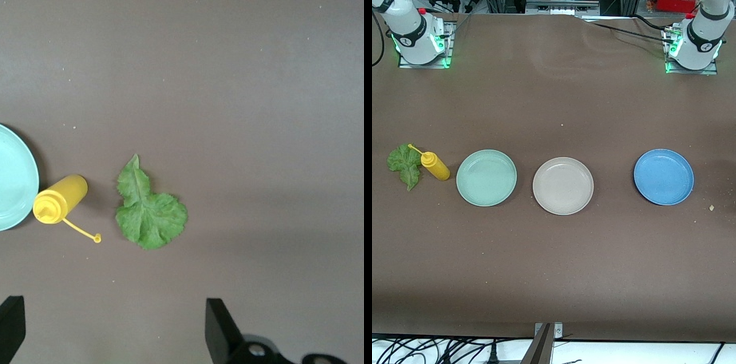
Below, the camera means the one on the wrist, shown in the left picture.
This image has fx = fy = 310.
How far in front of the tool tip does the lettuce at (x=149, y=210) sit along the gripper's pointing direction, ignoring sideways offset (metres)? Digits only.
0.38

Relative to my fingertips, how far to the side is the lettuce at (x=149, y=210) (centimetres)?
3 right

